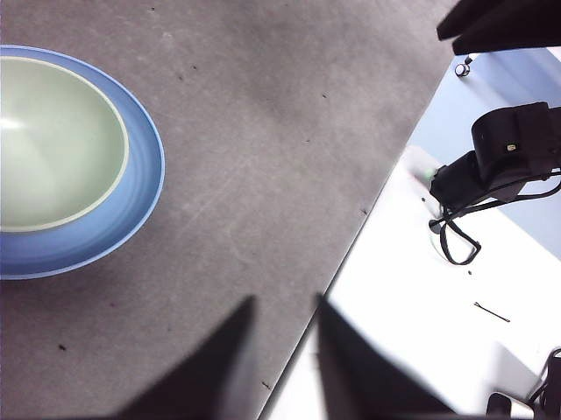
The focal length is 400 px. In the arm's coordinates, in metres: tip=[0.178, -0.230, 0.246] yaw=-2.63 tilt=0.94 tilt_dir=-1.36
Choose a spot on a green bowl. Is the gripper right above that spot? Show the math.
Green bowl: pixel (57, 145)
Going straight down, the gripper lands at: (179, 386)
Gap right in the image ≈ -0.125 m
Gap up in the image ≈ 0.178 m
Image right, in the arm's axes = (cos(yaw), sin(yaw)) = (cos(-2.63), sin(-2.63)) = (-0.872, -0.490)
Image up, in the arm's axes = (-sin(yaw), cos(yaw)) = (0.490, -0.872)
Move = gap right · image right + gap up · image up = -0.125 · (-0.872, -0.490) + 0.178 · (0.490, -0.872) = (0.196, -0.094) m
New position = tip + move = (0.178, -0.230) + (0.196, -0.094) = (0.374, -0.324) m
Distance to move = √(0.196² + (-0.094)²) = 0.217 m
Lined up (within 0.02 m)? 0.217 ≥ 0.02, so no
